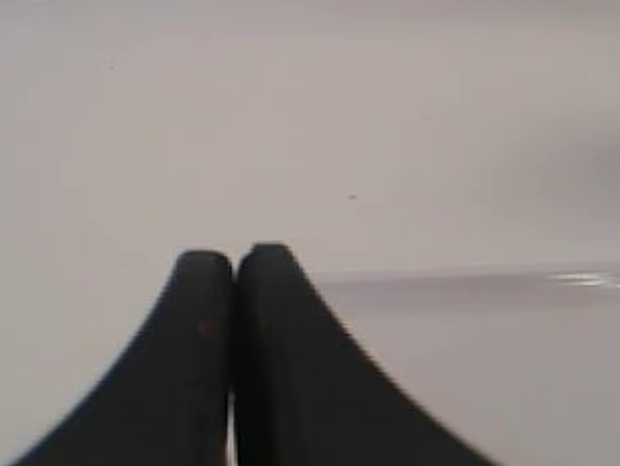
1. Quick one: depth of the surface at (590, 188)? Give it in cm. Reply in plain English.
Its depth is about 49.5 cm.
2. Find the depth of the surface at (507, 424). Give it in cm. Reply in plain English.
Its depth is about 38.1 cm.
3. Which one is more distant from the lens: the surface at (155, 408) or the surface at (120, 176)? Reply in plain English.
The surface at (120, 176) is further away.
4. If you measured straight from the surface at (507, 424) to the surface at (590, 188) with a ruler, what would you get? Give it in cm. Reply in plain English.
Just about 15.9 cm.
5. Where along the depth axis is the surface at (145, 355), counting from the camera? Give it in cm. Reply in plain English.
Around 9.7 cm.
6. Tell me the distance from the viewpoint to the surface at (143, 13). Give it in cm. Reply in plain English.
I'd estimate 66.7 cm.
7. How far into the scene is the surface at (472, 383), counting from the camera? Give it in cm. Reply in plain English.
About 39.7 cm.
